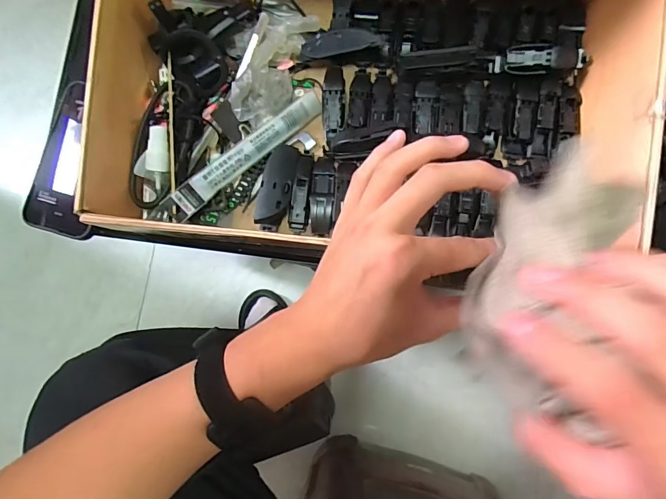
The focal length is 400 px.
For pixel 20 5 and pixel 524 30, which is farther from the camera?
pixel 20 5

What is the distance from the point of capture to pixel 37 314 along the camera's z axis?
2.817ft

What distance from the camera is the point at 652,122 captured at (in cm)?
28.3

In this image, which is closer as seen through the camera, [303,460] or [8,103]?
[303,460]

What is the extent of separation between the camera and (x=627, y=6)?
0.322 metres

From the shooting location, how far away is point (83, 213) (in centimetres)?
31.5

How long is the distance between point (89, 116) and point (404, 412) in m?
0.718

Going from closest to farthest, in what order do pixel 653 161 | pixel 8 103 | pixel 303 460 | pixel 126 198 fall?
pixel 653 161 → pixel 126 198 → pixel 303 460 → pixel 8 103

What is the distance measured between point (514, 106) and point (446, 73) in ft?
0.225

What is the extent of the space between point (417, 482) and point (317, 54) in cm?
65.6

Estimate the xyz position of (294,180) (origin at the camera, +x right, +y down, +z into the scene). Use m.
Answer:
(-0.036, -0.063, 0.372)

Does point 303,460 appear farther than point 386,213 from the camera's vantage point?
Yes

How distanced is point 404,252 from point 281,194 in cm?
18.5

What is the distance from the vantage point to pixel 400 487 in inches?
25.09

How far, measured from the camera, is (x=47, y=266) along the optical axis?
89.9 centimetres

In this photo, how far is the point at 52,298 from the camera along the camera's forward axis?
87.2cm

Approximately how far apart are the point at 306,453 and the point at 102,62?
0.735 m

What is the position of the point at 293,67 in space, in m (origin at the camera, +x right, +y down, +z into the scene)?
(-0.040, -0.184, 0.408)

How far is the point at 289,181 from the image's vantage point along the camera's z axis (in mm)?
369

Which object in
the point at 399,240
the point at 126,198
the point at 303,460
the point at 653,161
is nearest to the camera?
the point at 399,240

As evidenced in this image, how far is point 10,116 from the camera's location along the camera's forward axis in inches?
40.60

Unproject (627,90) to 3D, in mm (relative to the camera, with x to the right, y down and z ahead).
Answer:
(223, -121, 306)

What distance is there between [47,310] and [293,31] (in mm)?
817
